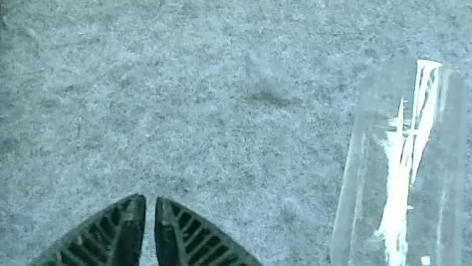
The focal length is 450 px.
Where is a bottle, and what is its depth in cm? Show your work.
Position in the image: (395, 241)
Edges: (338, 207), (461, 211)
Size in pixels = √((461 − 338)² + (211 − 207)²) = 123 px
Real size ≈ 5.5 cm
Depth = focal length × real size ÷ size in pixels = 450 × 5.5 ÷ 123 = 20.1 cm
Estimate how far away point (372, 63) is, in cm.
22.9
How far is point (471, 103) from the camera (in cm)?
22.3
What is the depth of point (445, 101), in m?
0.222
